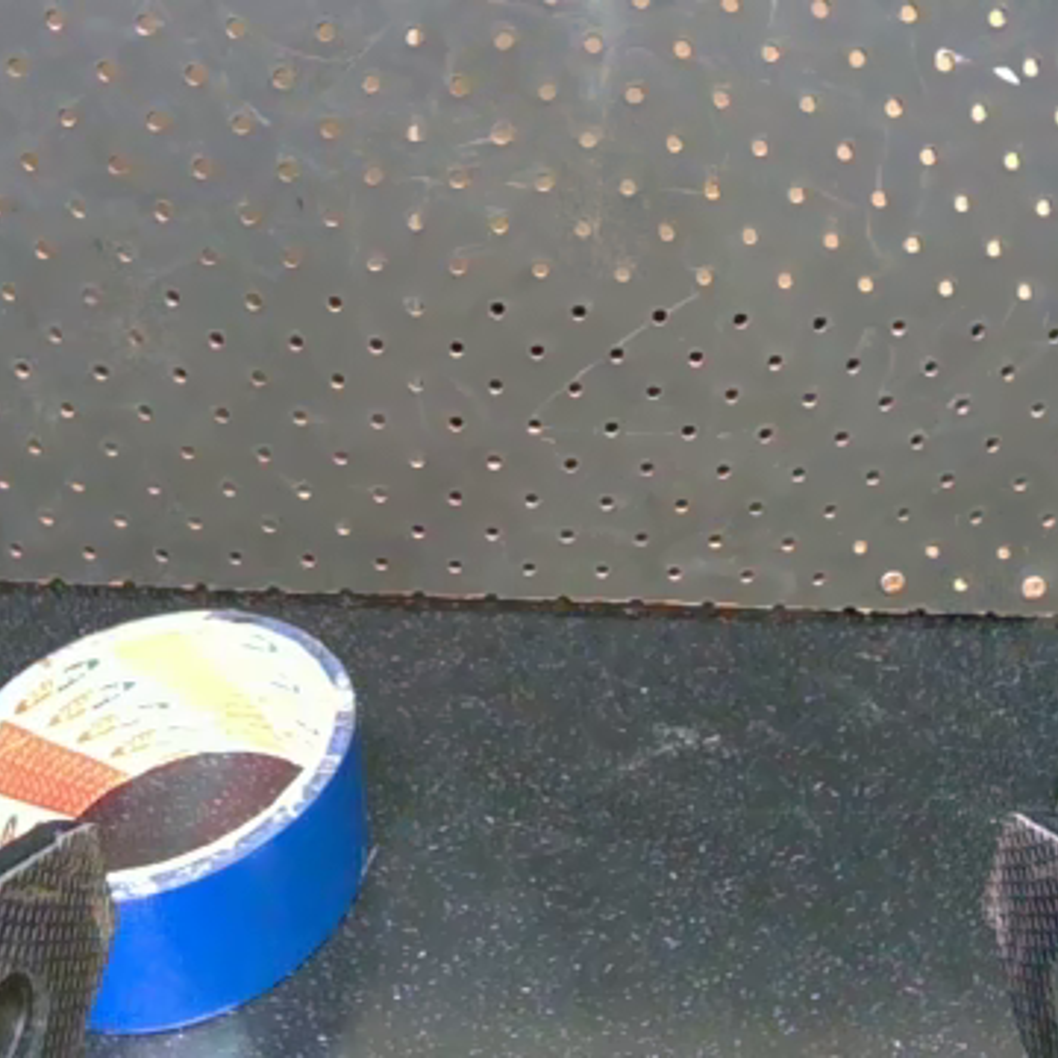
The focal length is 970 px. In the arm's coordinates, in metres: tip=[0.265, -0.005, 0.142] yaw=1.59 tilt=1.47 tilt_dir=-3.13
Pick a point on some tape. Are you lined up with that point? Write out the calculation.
Tape: at (160, 809)
Where the gripper would land, going straight down: below the image
Gap right in the image ≈ -0.104 m
Gap up in the image ≈ 0.110 m
Image right, in the arm's axes = (cos(yaw), sin(yaw)) = (cos(1.59), sin(1.59)) = (-0.019, 1.000)
Image up, in the arm's axes = (-sin(yaw), cos(yaw)) = (-1.000, -0.019)
Move = gap right × image right + gap up × image up = -0.104 × (-0.019, 1.000) + 0.110 × (-1.000, -0.019) = (-0.108, -0.106) m
New position = tip + move = (0.265, -0.005) + (-0.108, -0.106) = (0.157, -0.111) m
Distance to move = √((-0.108)² + (-0.106)²) = 0.151 m
Lined up (within 0.02 m)? 0.151 ≥ 0.02, so no
